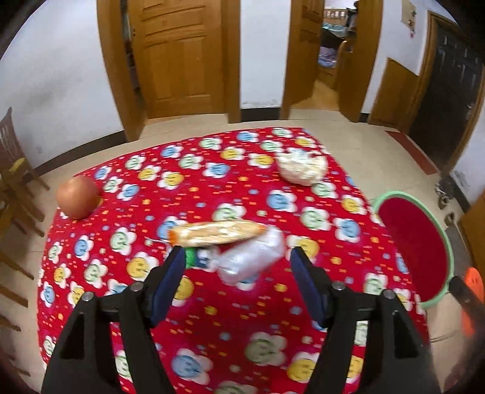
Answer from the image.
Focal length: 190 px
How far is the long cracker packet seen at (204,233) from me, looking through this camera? 17.4 cm
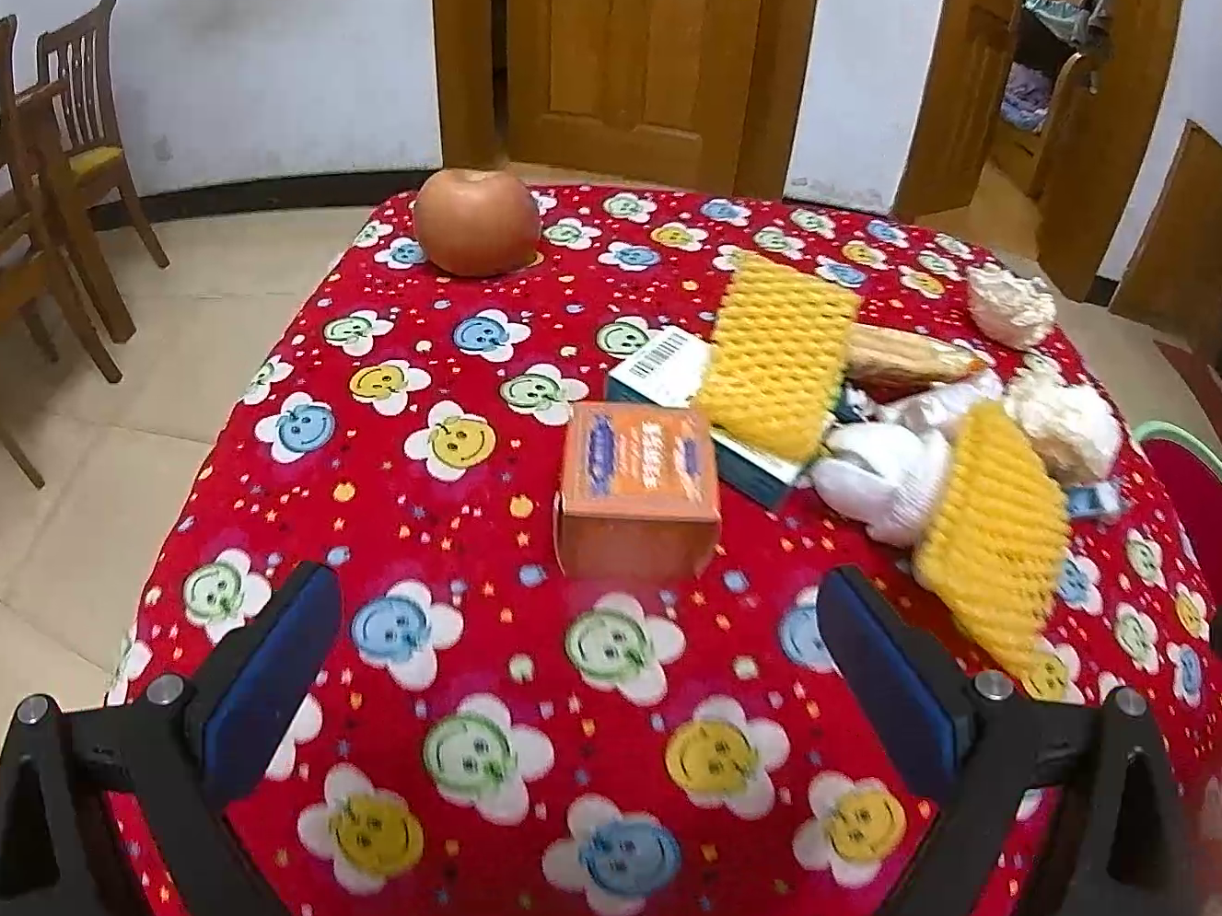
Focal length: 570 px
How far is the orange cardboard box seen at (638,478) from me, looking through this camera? 17.2 cm
